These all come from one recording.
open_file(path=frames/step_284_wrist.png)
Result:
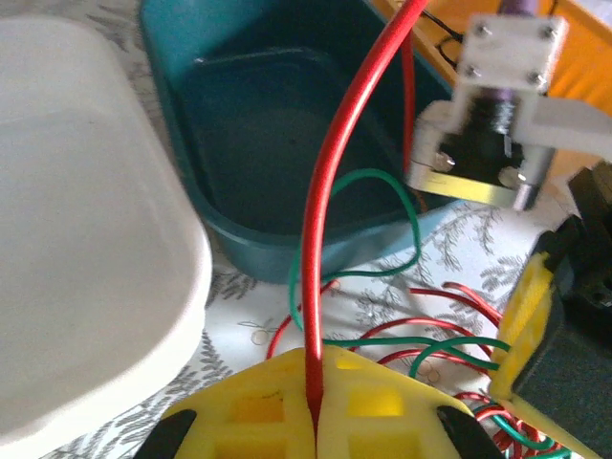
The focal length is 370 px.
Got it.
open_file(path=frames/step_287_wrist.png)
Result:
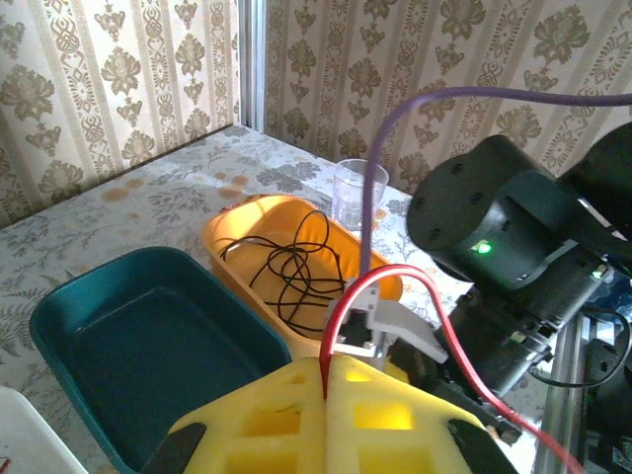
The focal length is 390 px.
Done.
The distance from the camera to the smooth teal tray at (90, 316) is 42.2 cm.
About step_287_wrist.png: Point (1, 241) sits 51.2 cm from the camera.
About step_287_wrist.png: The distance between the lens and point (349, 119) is 77.2 cm.
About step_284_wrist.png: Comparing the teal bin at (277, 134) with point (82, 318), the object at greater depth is the teal bin at (277, 134).
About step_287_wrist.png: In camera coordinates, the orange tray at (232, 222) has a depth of 51.2 cm.
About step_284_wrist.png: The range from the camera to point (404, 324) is 20.6 cm.
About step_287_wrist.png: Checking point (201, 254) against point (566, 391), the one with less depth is point (566, 391).
